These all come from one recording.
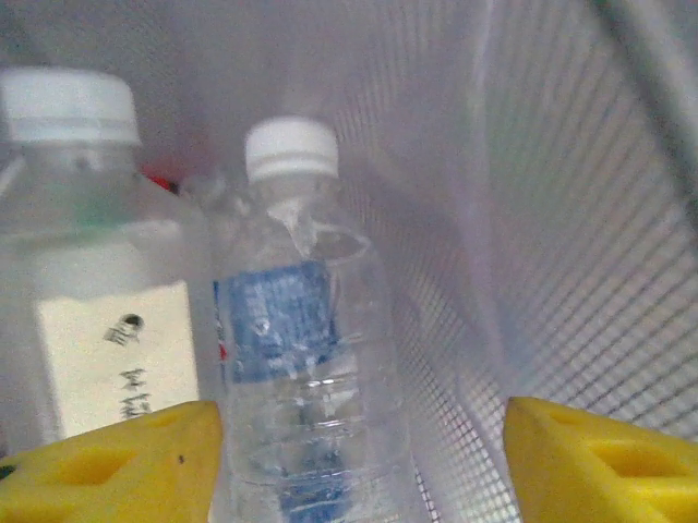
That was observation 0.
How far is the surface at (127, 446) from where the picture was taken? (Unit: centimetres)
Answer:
7.0
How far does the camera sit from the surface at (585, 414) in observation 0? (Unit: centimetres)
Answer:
7.9
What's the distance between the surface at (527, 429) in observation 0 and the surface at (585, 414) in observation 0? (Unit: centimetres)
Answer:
1.1
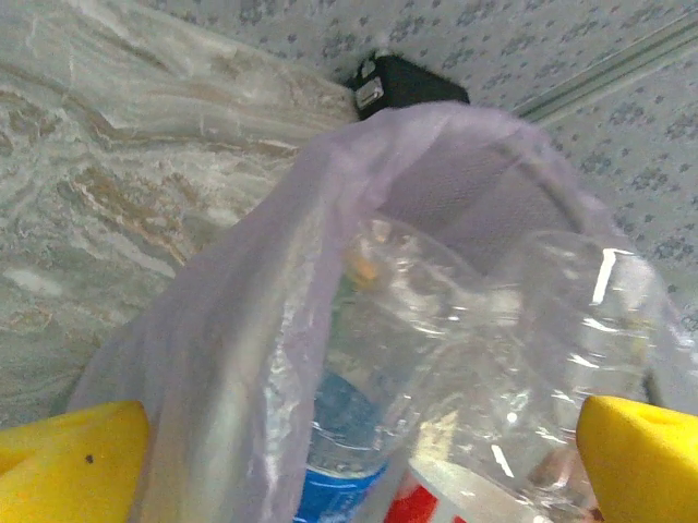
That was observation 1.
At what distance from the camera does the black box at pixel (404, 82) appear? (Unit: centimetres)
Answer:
55.5
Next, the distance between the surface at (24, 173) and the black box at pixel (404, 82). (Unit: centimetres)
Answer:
42.9
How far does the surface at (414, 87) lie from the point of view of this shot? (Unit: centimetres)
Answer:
56.9
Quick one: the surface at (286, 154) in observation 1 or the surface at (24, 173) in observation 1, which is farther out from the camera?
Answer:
surface at (286, 154) in observation 1
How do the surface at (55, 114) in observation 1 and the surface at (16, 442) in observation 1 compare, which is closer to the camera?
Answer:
surface at (16, 442) in observation 1
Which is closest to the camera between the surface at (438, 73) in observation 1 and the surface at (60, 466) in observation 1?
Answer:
surface at (60, 466) in observation 1
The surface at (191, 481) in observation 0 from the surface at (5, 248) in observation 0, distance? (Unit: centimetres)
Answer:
7.9
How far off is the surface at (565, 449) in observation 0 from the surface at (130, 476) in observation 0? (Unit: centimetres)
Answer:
6.6
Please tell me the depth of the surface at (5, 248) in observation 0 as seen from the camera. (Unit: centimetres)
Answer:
10.8
